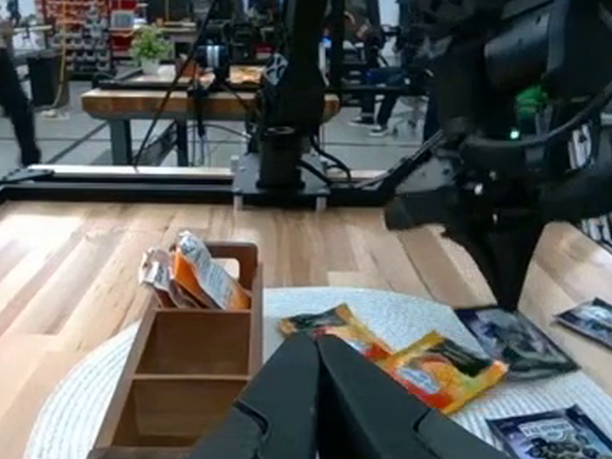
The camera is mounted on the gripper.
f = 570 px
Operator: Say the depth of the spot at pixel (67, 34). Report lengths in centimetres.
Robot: About 373 centimetres from the camera.
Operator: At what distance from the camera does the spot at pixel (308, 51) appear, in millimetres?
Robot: It's about 662 millimetres away.
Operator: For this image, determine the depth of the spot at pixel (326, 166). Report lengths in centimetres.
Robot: Looks like 79 centimetres.
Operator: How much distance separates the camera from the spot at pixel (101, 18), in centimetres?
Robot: It's about 368 centimetres away.
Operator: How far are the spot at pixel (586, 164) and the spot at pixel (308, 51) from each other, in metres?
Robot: Straight line: 0.37 metres.
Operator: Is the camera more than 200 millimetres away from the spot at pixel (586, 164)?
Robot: Yes
